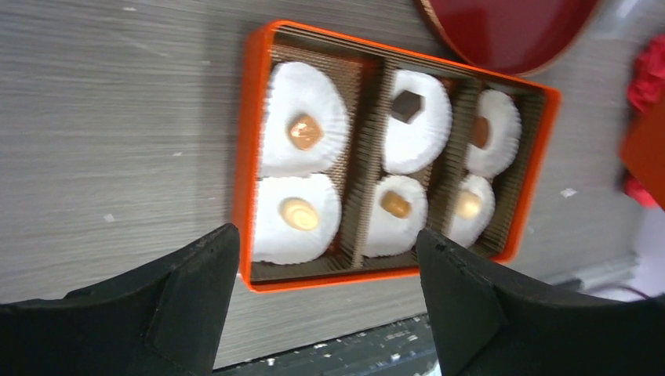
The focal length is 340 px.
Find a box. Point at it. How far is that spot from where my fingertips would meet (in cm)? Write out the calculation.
Where the fingertips would meet: at (326, 230), depth ~ 14.9 cm
Box: at (249, 157), depth ~ 24.0 cm
Forward = object depth - fingertip depth = 24.0 - 14.9 = 9.1 cm
Right of the fingertips ~ -5.6 cm
Down from the fingertips ~ -4.1 cm
Distance = sqrt(forward**2 + right**2 + down**2) = sqrt(9.1**2 + (-5.6)**2 + (-4.1)**2) = 11.4 cm
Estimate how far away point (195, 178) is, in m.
0.273
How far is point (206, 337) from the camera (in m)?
0.109
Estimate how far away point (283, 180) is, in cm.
29.1
